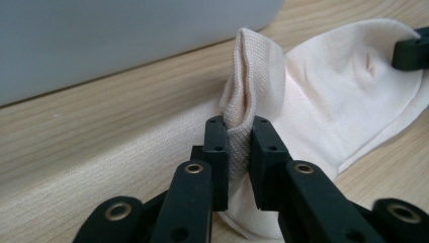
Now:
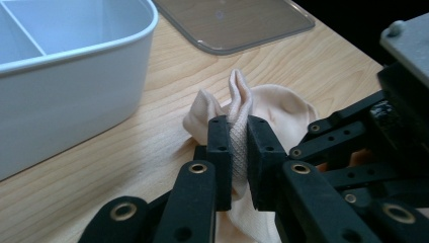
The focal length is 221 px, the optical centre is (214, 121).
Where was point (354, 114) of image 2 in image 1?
moved
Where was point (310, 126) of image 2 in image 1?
moved
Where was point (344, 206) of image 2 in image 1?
on the gripper
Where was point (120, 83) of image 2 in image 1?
out of view
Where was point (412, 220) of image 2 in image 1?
on the gripper
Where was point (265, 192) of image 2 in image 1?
on the gripper
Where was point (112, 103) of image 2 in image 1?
[269, 0]
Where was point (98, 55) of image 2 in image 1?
out of view
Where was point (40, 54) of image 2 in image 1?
out of view
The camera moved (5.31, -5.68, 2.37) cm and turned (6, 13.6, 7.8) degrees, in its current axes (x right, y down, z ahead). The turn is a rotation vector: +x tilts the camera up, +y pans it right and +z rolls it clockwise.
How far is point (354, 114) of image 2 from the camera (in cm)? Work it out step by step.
Same point in image 1: it moved, so can't triangulate
Depth ~ 14.0 cm
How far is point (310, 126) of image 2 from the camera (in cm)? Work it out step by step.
Same point in image 1: it moved, so can't triangulate
Depth ~ 15.0 cm
